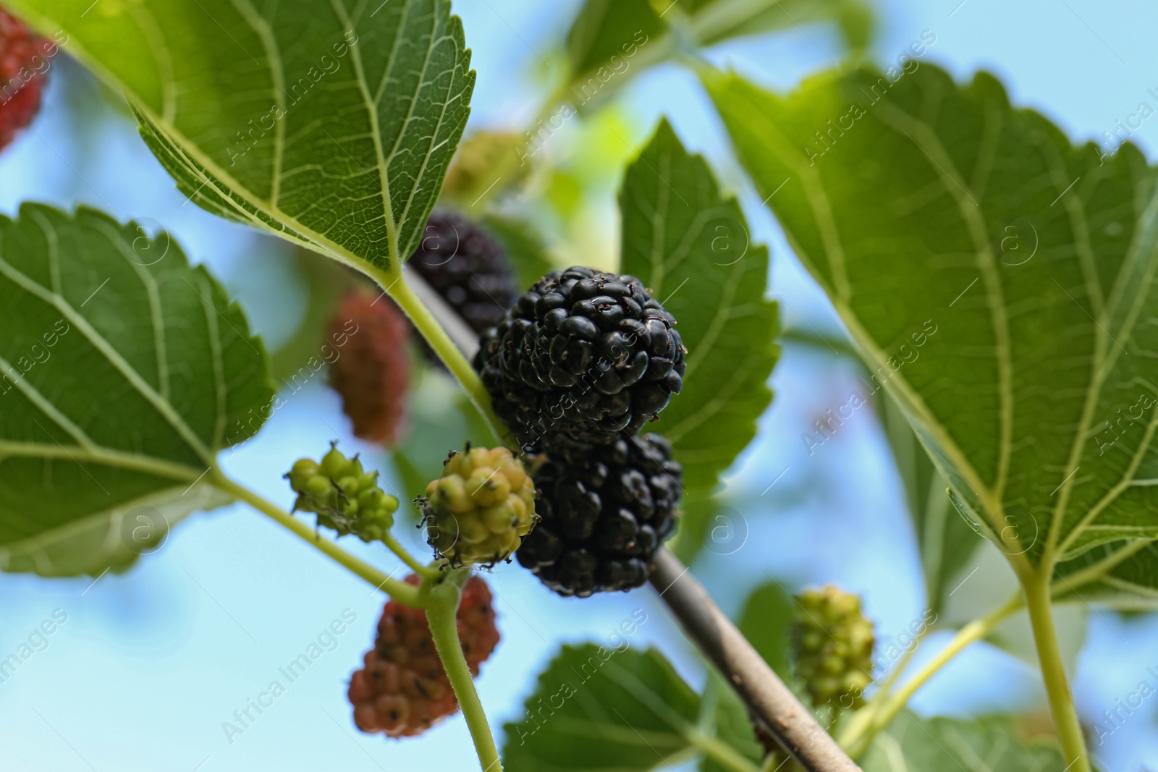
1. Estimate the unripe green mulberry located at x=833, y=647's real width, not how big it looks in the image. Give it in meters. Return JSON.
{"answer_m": 0.011}
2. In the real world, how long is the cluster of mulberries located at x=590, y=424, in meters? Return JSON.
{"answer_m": 0.032}
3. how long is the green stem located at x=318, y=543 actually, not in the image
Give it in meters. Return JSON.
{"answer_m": 0.025}
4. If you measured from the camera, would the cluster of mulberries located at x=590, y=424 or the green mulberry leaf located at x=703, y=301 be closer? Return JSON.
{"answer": "cluster of mulberries"}
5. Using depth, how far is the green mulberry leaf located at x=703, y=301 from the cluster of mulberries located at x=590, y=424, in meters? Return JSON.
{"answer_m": 0.032}
